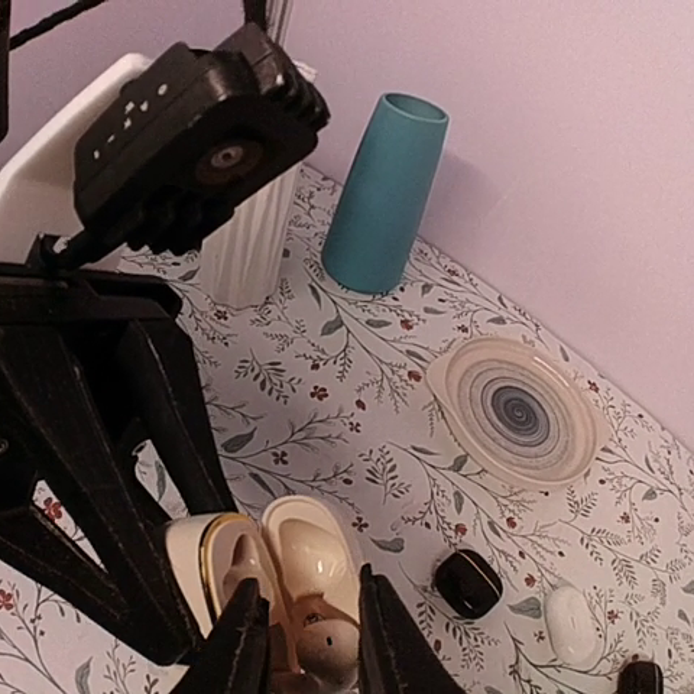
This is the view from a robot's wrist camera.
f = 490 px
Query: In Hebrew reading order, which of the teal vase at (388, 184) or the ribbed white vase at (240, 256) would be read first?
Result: the teal vase
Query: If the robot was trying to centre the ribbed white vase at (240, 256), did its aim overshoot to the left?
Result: no
